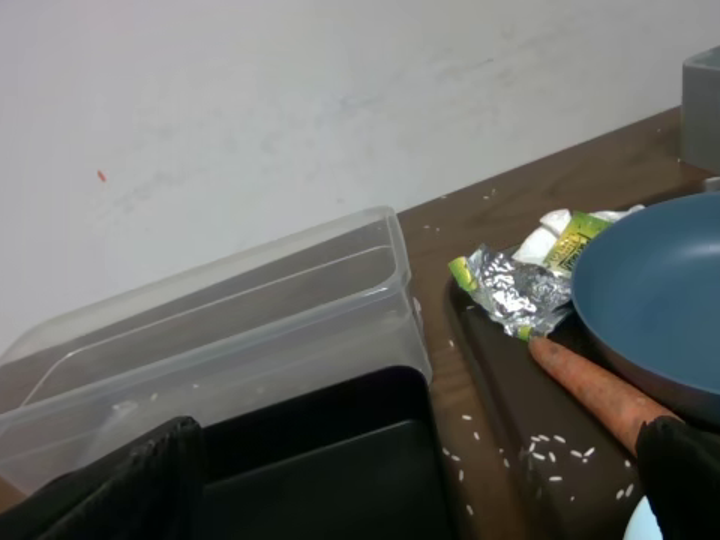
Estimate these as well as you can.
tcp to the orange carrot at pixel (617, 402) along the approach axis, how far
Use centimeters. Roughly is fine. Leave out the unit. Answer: 13
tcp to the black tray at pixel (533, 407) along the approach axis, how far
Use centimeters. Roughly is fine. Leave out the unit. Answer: 16
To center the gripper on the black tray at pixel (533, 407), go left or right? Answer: right
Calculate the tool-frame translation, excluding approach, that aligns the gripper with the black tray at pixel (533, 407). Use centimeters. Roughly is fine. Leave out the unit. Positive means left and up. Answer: -7, -14
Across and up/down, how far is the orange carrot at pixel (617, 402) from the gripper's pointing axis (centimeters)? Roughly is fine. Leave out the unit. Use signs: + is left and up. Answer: -10, -11
